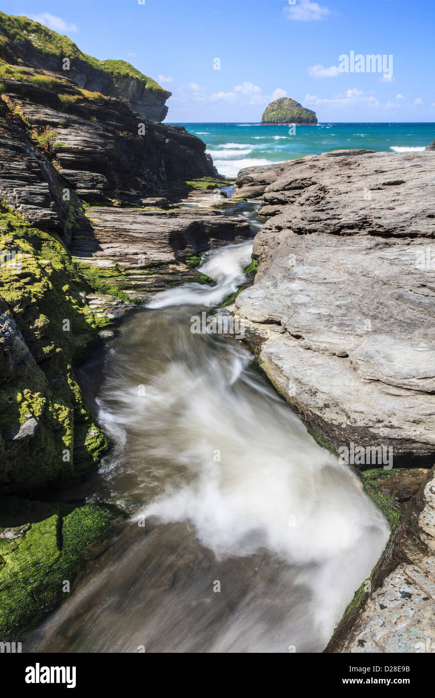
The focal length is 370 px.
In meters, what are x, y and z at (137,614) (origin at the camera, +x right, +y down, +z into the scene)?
(-1.10, 3.64, 5.11)

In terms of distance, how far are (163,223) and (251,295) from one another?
7.79 metres

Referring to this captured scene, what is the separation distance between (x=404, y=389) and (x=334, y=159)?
11976mm

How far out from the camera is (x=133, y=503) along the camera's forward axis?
6441mm

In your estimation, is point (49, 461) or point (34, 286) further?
point (34, 286)

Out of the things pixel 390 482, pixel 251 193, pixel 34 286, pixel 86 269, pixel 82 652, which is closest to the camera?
pixel 82 652

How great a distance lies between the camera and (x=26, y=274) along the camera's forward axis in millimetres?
8820

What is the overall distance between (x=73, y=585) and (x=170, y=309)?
9291 millimetres

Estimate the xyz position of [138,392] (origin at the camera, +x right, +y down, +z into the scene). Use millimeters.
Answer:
(-1928, 1066, 9133)

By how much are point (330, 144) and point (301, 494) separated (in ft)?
294

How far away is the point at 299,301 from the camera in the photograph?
10.2m

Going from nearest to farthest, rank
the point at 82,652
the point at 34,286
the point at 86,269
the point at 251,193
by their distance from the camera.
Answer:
the point at 82,652 → the point at 34,286 → the point at 86,269 → the point at 251,193

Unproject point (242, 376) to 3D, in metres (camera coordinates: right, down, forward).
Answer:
(0.69, 0.76, 10.14)

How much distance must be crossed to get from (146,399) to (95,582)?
4202 mm

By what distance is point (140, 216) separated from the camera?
1742cm

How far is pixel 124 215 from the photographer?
17.3 meters

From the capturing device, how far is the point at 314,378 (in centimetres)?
820

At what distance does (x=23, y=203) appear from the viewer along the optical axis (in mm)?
12445

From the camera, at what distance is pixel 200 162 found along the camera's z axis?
3891cm

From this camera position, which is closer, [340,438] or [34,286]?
[340,438]

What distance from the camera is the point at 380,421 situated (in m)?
7.07

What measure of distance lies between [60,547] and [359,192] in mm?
12710

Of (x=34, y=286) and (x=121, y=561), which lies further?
(x=34, y=286)
